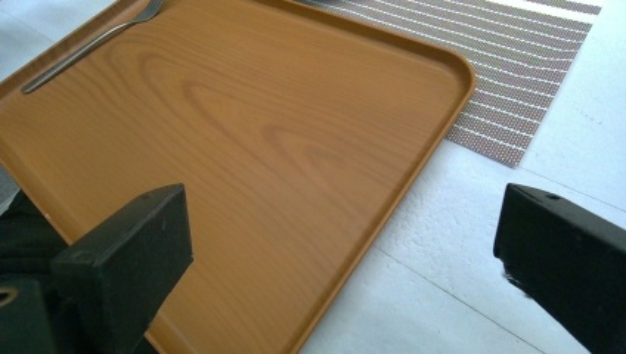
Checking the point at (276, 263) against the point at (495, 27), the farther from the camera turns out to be the point at (495, 27).
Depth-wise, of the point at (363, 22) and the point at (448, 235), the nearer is the point at (448, 235).
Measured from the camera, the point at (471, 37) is 25.6cm away.
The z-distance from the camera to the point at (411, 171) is 20.3cm.
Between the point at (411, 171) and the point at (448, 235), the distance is 4.4cm.
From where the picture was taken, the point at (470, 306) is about 16.4cm away.
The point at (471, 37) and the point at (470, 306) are 20.6cm apart.
